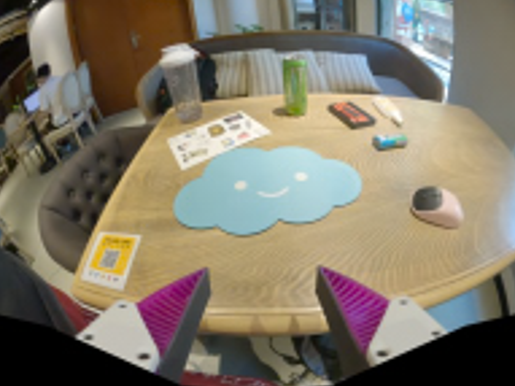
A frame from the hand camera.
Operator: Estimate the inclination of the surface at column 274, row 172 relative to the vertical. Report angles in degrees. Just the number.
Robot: 89
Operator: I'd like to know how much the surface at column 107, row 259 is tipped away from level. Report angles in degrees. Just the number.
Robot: 1
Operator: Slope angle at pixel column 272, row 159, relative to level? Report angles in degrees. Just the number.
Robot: 0
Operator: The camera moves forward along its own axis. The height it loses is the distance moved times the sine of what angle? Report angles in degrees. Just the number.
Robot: 45
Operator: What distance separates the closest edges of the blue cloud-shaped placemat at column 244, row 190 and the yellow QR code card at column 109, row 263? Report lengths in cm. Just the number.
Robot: 6.7
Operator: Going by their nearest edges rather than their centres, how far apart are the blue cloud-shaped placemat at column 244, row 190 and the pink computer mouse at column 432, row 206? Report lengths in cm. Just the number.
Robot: 9.1
